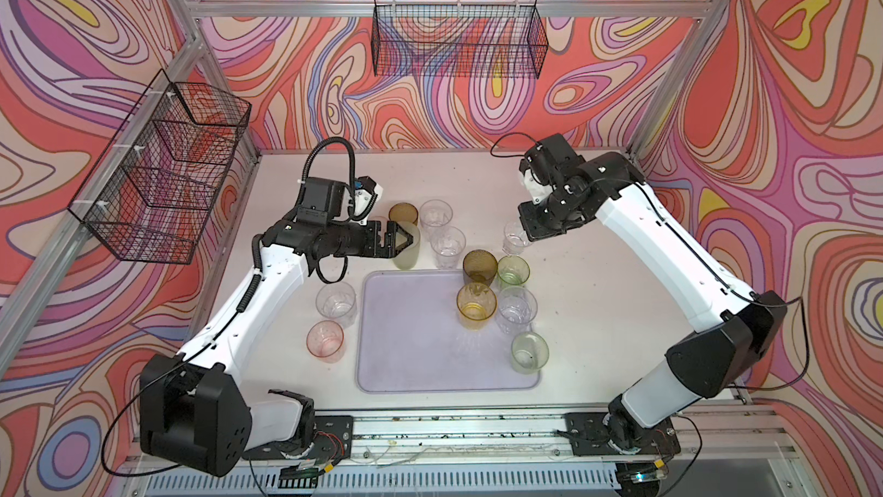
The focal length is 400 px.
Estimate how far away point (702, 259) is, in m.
0.461
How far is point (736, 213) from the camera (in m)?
0.856
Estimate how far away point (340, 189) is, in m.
0.658
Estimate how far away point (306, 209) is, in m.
0.630
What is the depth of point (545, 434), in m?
0.770
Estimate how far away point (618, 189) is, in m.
0.510
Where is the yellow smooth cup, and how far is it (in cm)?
(476, 303), 91.6 cm
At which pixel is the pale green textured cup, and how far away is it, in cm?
(530, 350), 84.7 cm
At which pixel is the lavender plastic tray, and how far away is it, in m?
(412, 336), 0.870 m
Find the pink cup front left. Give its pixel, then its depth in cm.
(325, 340), 86.0 cm
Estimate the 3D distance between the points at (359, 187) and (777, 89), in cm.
81.1
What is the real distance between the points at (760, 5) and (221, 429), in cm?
114.0
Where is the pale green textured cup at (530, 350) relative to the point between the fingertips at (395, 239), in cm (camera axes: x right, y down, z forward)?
28.2, 24.0, 4.3
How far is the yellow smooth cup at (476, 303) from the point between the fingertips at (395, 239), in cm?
26.2
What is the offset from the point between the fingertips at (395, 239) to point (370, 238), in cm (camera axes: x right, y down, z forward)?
-3.5, -1.4, -10.0
